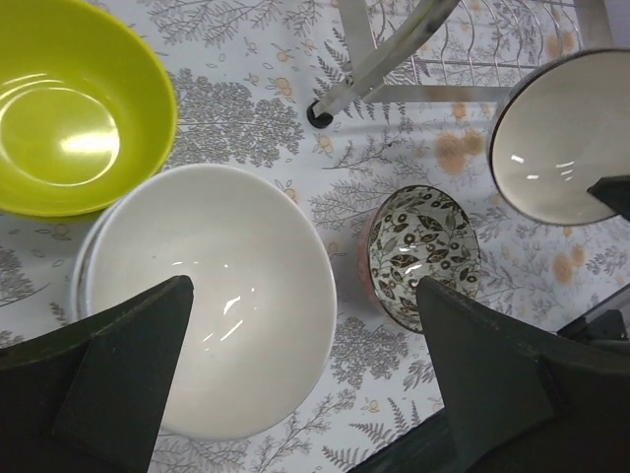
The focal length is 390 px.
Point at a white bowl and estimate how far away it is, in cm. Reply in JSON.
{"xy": [209, 222], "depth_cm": 21.0}
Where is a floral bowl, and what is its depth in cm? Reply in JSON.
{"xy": [420, 236], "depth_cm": 35.1}
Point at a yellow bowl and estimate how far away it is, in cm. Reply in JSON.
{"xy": [89, 108], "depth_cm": 22.5}
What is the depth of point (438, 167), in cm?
39.7
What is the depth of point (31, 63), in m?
0.204
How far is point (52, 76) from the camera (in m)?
0.213
